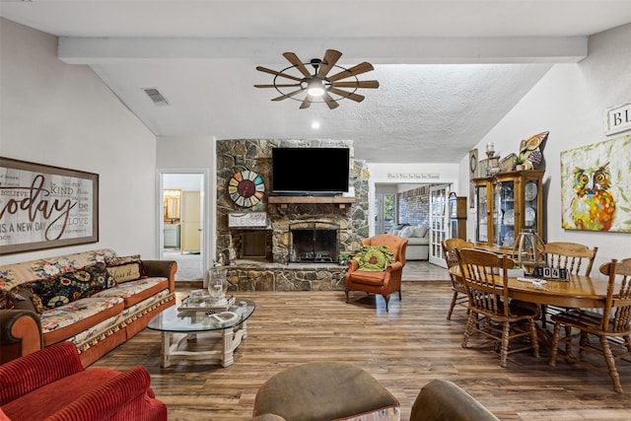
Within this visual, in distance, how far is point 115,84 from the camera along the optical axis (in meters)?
3.99

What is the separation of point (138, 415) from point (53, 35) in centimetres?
383

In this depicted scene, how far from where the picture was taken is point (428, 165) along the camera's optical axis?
254 inches

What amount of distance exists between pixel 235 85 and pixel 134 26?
133 cm

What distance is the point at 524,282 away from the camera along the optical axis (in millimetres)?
2639

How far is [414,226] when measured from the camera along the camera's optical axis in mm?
8406

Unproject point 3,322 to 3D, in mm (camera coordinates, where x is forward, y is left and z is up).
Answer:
(1898, 1949, -702)

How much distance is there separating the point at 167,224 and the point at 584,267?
9645 mm

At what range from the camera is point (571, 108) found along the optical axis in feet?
11.7

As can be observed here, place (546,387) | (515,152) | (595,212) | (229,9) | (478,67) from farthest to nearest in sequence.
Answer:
(515,152), (478,67), (595,212), (229,9), (546,387)

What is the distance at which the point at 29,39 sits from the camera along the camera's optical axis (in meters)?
2.99

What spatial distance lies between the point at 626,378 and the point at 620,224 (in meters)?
1.42

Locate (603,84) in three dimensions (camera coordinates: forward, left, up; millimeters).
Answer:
(3162, -3000, 1313)

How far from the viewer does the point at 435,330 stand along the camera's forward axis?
3.30 meters

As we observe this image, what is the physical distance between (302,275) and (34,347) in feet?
11.4

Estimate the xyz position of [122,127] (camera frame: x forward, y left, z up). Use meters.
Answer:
(4.38, 2.77, 1.19)

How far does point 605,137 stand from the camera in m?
3.12

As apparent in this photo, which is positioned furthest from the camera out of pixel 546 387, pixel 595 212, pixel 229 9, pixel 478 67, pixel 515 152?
pixel 515 152

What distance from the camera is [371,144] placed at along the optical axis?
5.60m

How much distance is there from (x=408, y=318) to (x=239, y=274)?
9.11ft

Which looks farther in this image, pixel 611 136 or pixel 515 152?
pixel 515 152

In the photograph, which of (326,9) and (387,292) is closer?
(326,9)

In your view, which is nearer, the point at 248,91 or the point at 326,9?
the point at 326,9
